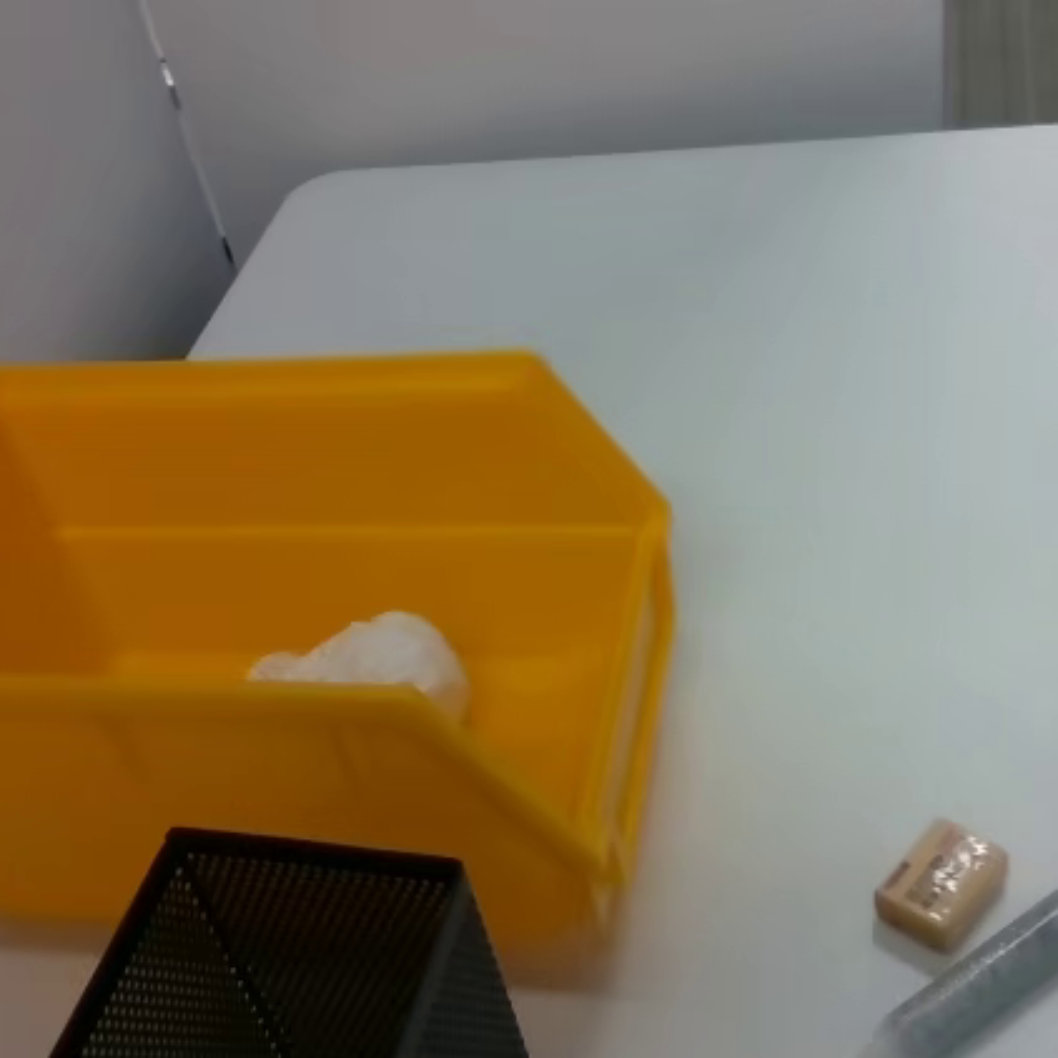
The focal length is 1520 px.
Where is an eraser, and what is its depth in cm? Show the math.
Location: (948, 876)
Edge pixels: (905, 932), (980, 838)
Size in pixels = √((980 − 905)² + (932 − 838)²) = 120 px
Physical size ≈ 3.4 cm
Distance from the camera = focal length × physical size / size in pixels = 1520 × 3.4 / 120 = 43.1 cm
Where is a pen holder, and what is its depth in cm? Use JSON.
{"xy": [292, 1029], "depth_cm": 38.5}
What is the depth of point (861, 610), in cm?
50.9
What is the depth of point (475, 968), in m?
0.325
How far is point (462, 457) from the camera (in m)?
0.457
